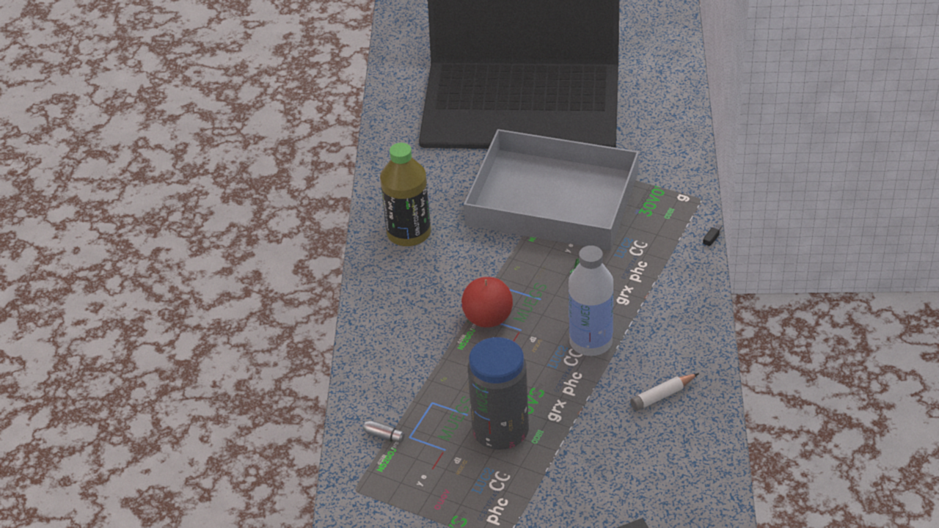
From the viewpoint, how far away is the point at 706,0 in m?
3.861

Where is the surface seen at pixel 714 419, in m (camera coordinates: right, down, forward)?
(0.315, 0.200, 2.212)

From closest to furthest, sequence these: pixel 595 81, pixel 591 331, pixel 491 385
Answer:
pixel 491 385 < pixel 591 331 < pixel 595 81

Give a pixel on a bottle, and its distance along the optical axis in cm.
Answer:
(405,198), 240.6 cm

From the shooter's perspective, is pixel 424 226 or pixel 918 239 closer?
pixel 424 226

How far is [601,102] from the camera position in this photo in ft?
8.734

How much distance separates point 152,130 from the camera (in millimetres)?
3955

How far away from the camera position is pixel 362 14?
13.900 feet

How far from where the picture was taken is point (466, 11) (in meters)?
2.701

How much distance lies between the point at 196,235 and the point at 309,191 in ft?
0.882

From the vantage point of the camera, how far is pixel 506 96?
2684mm

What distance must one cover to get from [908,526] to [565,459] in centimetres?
111.8

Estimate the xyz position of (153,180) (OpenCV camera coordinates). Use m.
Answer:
(-0.705, -0.188, 3.829)

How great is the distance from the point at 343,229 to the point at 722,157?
2.682 ft

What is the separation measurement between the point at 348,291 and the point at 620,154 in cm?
46.1

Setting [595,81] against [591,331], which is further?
[595,81]

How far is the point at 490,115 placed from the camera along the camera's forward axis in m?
2.654

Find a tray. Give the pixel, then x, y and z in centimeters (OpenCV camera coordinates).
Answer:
(552,189), at (12.3, -11.0, 253.7)

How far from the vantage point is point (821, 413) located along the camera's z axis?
127.92 inches
